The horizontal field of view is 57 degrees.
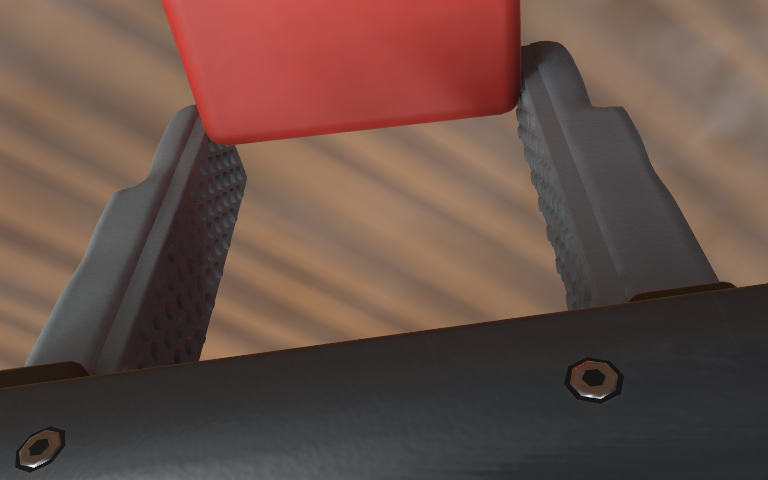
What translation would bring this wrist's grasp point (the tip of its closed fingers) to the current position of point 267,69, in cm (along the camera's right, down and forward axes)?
(-1.8, -0.3, -2.7)

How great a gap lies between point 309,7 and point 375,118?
2.3 cm

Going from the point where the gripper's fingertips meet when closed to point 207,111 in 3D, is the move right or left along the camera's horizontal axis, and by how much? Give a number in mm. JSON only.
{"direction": "left", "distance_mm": 30}

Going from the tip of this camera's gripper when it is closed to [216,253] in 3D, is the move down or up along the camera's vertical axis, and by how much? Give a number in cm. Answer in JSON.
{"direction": "down", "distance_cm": 2.9}

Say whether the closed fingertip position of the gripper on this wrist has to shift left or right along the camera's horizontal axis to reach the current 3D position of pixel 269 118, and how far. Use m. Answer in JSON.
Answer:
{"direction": "left", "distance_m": 0.018}

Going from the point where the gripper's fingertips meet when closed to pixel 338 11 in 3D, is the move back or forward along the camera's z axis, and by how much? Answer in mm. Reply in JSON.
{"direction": "back", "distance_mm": 33}

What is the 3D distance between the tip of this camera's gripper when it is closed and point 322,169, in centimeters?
6.2

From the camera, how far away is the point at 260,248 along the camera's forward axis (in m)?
0.23

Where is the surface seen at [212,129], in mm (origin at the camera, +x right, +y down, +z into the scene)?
(-32, -21, 132)

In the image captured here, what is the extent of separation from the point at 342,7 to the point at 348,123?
22mm

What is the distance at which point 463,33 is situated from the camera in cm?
11.9

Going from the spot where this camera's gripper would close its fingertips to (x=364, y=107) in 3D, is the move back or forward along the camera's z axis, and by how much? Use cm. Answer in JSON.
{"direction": "back", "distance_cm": 2.2}

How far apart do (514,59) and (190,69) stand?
0.186 feet

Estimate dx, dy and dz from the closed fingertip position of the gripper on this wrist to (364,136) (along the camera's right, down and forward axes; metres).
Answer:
(-0.003, -0.003, 0.053)

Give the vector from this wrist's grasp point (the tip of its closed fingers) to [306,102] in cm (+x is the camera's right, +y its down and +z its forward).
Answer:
(-1.1, 0.1, -2.3)

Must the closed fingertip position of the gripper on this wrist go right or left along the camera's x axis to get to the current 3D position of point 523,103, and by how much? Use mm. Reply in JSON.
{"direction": "right", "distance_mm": 28}

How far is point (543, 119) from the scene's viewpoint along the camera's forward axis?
11.7 cm

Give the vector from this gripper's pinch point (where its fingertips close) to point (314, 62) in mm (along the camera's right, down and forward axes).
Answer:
(-9, -4, -28)

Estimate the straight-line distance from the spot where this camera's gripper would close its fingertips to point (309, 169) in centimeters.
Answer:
6.4

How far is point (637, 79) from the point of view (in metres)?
0.19
